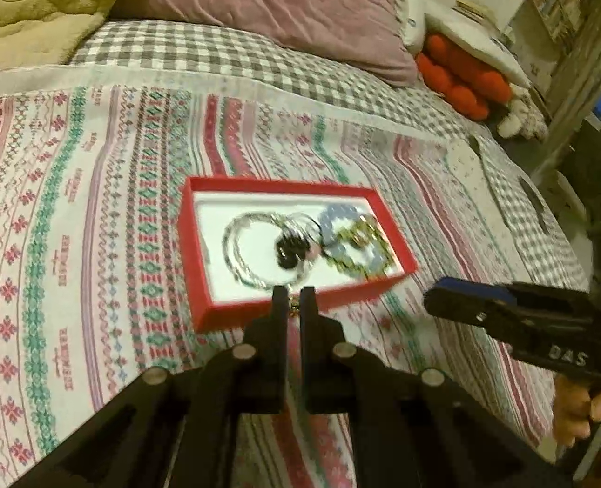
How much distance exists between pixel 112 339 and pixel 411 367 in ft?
0.806

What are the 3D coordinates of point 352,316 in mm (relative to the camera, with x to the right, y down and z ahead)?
(46, 64, 244)

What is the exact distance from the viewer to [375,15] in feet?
1.871

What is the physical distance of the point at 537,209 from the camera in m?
0.586

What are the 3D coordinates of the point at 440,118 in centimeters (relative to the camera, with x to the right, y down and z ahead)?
(37.1, -32.3, 63.7)

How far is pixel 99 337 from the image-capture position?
14.3 centimetres

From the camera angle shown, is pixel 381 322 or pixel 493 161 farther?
pixel 493 161

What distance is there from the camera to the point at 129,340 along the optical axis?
15.1 cm

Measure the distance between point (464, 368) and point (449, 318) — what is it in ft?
0.571

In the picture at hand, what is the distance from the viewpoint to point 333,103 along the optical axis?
0.415m

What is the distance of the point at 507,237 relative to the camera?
470 mm

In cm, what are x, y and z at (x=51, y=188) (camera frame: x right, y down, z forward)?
(-21.0, -4.3, 17.1)

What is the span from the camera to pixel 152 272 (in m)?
0.183

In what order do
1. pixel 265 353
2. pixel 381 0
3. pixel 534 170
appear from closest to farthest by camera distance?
1. pixel 265 353
2. pixel 381 0
3. pixel 534 170

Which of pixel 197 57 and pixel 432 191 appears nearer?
pixel 197 57

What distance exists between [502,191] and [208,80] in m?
0.623

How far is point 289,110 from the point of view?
344 millimetres

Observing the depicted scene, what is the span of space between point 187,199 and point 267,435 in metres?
0.165

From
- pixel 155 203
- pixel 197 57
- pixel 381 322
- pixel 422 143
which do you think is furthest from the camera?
pixel 422 143

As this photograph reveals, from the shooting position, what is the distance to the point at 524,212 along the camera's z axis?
50.8 centimetres

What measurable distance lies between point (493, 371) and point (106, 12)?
2.613 feet

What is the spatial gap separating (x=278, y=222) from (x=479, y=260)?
0.347 m

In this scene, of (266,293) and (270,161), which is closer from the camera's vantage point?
(266,293)
